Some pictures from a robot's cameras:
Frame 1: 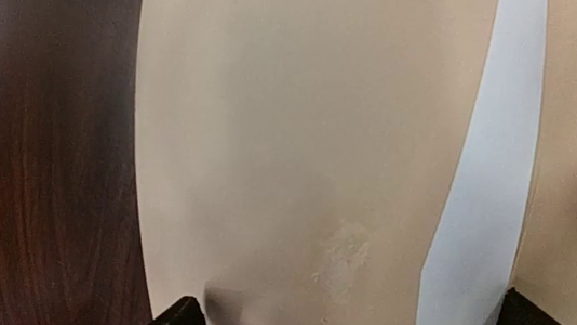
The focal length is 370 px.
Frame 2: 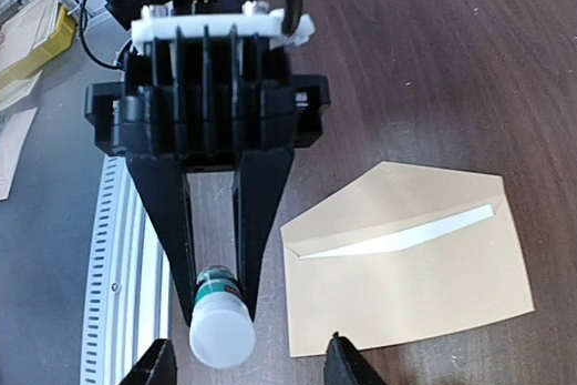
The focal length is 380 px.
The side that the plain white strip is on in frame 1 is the right.
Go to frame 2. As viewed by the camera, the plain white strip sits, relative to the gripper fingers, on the right.
